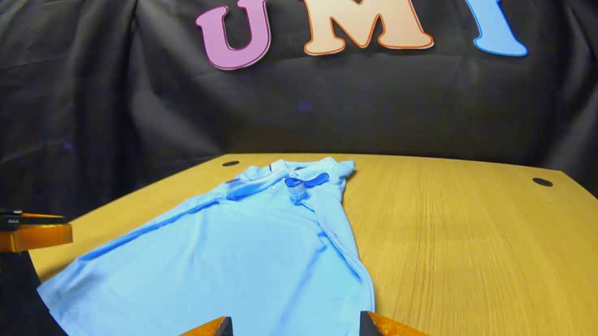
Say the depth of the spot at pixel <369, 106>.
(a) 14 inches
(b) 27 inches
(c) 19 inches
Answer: (b)
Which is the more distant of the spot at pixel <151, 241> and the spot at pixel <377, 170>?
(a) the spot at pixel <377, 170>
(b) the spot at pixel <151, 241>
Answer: (a)
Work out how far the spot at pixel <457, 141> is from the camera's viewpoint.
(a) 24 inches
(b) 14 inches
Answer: (a)
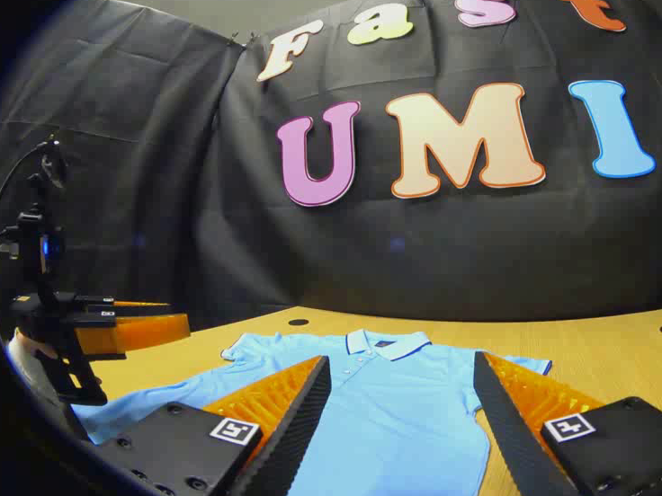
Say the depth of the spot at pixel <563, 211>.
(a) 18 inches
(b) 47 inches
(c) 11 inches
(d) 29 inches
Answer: (a)
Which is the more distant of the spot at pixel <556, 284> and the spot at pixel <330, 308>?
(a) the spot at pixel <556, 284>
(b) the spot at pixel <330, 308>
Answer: (b)
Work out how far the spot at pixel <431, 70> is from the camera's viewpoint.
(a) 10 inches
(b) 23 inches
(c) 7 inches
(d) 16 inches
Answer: (b)
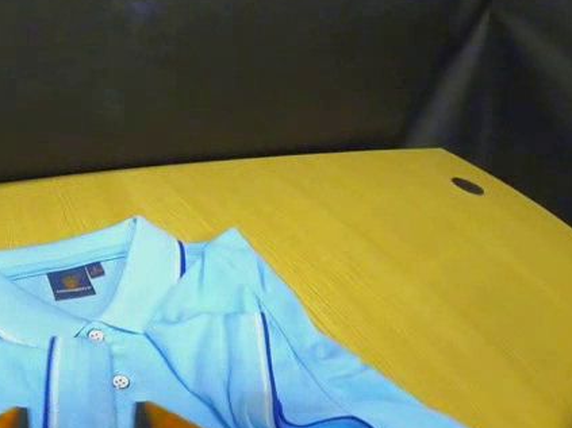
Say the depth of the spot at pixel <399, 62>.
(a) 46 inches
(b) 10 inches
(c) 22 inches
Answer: (c)
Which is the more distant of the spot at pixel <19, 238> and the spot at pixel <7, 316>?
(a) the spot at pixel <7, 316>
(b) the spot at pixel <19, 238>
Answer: (b)
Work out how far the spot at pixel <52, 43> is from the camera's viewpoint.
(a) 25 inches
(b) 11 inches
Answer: (b)
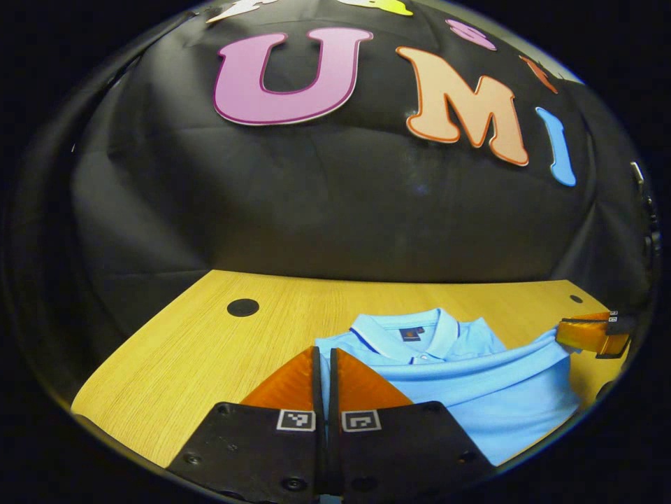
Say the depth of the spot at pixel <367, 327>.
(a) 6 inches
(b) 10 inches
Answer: (b)
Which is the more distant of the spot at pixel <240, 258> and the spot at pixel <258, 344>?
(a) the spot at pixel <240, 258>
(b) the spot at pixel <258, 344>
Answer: (a)
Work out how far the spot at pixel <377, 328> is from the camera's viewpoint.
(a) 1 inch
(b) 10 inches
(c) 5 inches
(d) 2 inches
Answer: (b)
